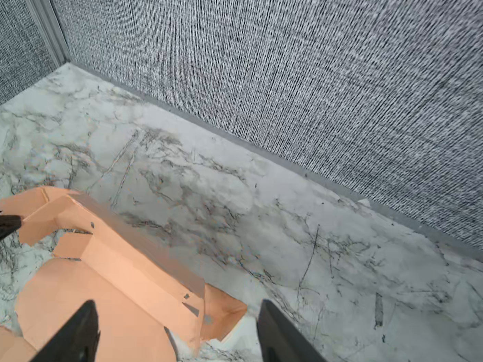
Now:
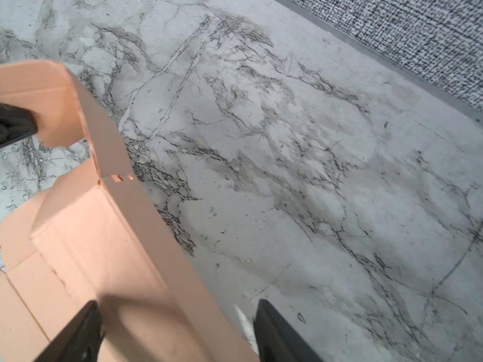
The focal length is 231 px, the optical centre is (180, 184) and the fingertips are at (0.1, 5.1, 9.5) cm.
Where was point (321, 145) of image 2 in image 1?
[221, 205]
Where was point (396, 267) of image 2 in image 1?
[277, 275]
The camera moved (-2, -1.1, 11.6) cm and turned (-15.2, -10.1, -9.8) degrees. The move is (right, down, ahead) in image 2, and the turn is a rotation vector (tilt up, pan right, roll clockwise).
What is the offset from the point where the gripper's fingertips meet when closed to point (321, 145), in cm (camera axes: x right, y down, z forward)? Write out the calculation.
In image 1: (221, 205)
Lens distortion: small
Without the rotation = (221, 205) rotated by (15.2, 10.1, 9.8) degrees = (266, 154)
Shift in x = 266 − 321 = -55 px
Pixels from centre = 266 − 180 = 86 px
Depth = (focal length × move right − pixels from centre × move ahead) ÷ shift = (231 × (-2) − 86 × 11.6) ÷ (-55) = (-462 − 997.6) ÷ (-55) = -1459.6 ÷ (-55) = 26.5 cm
Right of the camera ≈ 16.2 cm
Down from the camera ≈ -4.2 cm
From the fingertips = (right, down, depth) − fingertips = (16.2, -4.2, 26.5) − (0.1, 5.1, 9.5) = (16.1, -9.3, 17.0) cm
Between the fingers? no
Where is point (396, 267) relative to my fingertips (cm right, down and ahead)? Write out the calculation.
In image 1: (277, 275)
Lens distortion: small
Without the rotation = (277, 275) rotated by (15.2, 10.1, 9.8) degrees = (307, 233)
Shift in x = 307 − 396 = -89 px
Pixels from centre = 307 − 180 = 127 px
Depth = (focal length × move right − pixels from centre × move ahead) ÷ shift = (231 × (-2) − 127 × 11.6) ÷ (-89) = (-462 − 1473.2) ÷ (-89) = -1935.2 ÷ (-89) = 21.7 cm
Right of the camera ≈ 20.3 cm
Down from the camera ≈ 7.3 cm
From the fingertips = (right, down, depth) − fingertips = (20.3, 7.3, 21.7) − (0.1, 5.1, 9.5) = (20.2, 2.2, 12.2) cm
Between the fingers? no
